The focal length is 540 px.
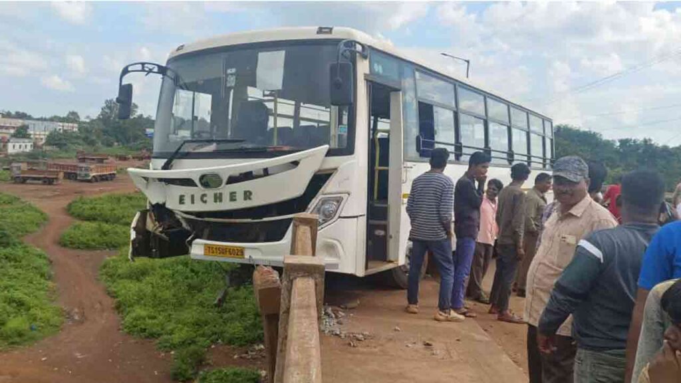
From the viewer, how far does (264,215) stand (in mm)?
5746

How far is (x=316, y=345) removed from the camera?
6.84ft

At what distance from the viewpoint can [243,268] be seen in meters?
7.45

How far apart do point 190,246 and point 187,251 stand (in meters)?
0.33

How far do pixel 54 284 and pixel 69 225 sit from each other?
6369 mm

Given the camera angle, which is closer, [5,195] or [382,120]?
[382,120]

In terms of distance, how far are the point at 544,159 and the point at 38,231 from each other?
1258 centimetres

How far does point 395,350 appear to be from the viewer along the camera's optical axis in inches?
203

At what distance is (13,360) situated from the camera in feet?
18.6

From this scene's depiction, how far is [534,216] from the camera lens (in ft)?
23.7

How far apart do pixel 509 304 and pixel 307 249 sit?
4389mm

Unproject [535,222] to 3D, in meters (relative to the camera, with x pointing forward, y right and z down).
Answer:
(7.27, 2.61, 0.41)

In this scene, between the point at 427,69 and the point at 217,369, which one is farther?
the point at 427,69

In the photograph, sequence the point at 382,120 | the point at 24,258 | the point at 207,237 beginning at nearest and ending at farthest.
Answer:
the point at 207,237
the point at 382,120
the point at 24,258

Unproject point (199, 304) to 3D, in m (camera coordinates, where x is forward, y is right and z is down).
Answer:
(7.11, -1.84, 1.49)

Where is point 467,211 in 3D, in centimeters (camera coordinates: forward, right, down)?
(614, 144, 22)

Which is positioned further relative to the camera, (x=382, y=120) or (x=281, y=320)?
(x=382, y=120)

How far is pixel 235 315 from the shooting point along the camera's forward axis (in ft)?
21.0

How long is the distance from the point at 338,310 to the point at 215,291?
2183 millimetres

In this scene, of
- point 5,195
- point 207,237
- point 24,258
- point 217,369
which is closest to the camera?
point 217,369

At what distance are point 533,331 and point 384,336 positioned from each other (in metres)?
2.18

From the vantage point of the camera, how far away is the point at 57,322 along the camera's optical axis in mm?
6871

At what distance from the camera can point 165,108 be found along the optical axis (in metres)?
6.50
